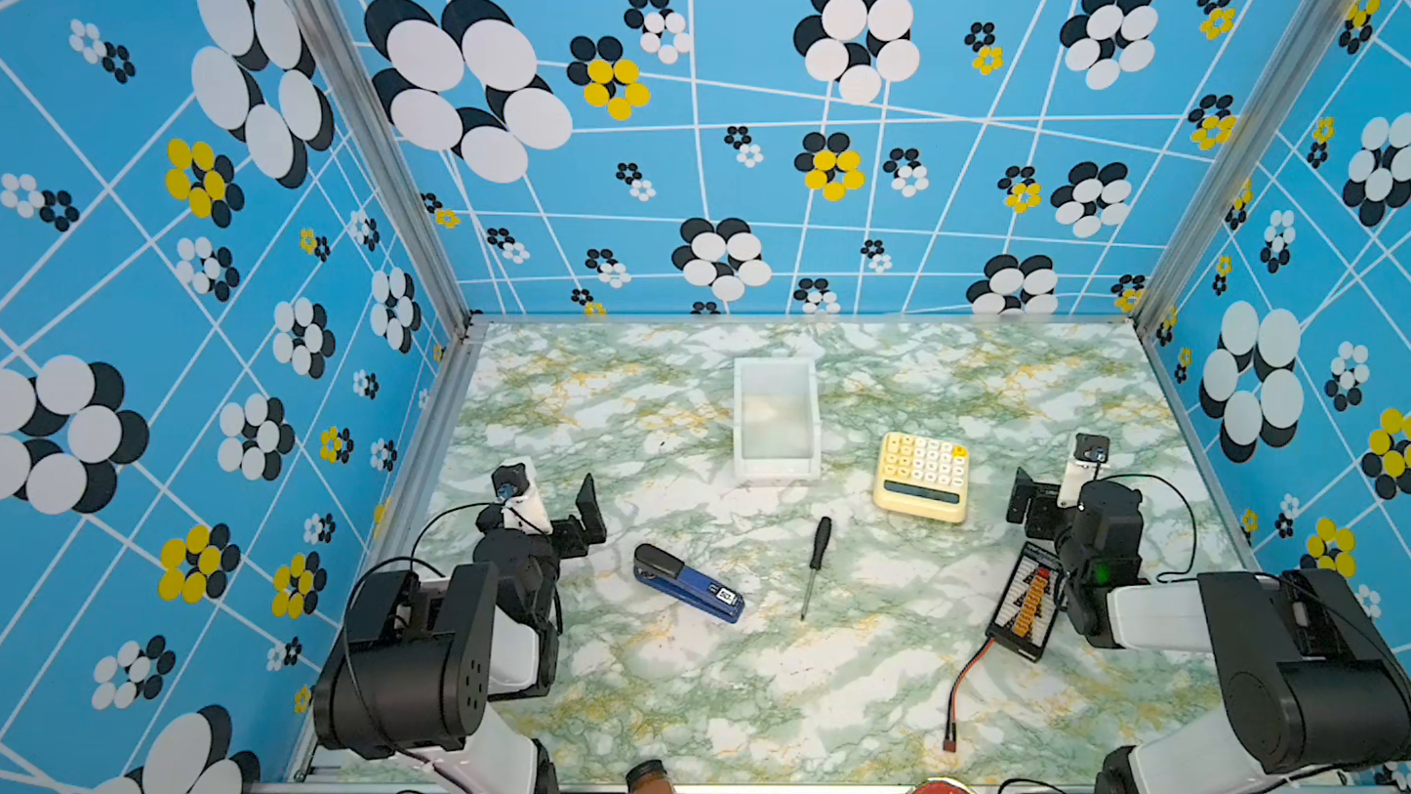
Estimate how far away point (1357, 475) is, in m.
0.827
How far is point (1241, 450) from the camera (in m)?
1.034
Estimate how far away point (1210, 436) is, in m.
1.099
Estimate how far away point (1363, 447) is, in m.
0.818
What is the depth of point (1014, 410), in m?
1.105
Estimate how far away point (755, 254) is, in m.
1.182
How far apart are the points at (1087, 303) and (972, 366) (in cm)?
25.5
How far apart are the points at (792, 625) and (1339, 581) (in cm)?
55.8
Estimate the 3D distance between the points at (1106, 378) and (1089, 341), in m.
0.082
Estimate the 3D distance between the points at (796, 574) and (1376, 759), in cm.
59.0
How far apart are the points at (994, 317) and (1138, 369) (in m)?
0.244
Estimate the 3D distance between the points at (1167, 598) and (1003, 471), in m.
0.430
